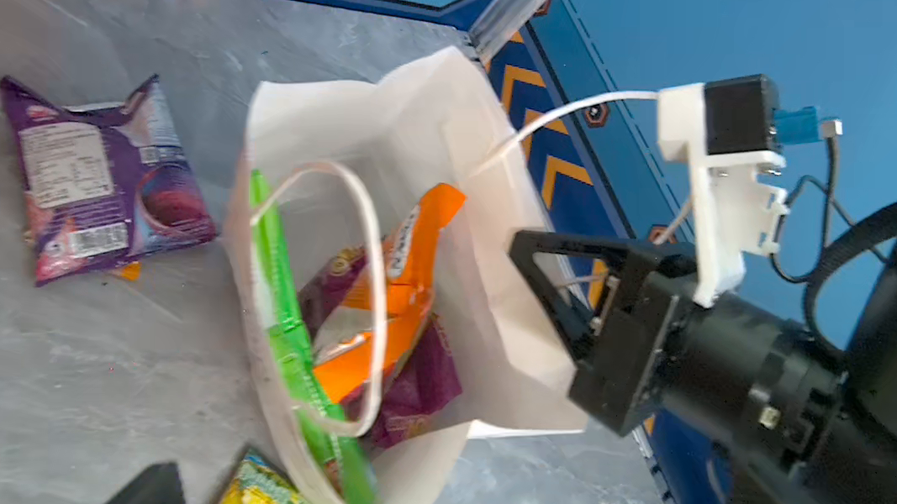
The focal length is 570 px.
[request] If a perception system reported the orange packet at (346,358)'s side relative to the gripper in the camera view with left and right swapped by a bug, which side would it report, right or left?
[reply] Right.
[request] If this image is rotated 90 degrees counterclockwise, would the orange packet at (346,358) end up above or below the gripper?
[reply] Below.
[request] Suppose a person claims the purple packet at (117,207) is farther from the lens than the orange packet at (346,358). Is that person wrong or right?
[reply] Right.
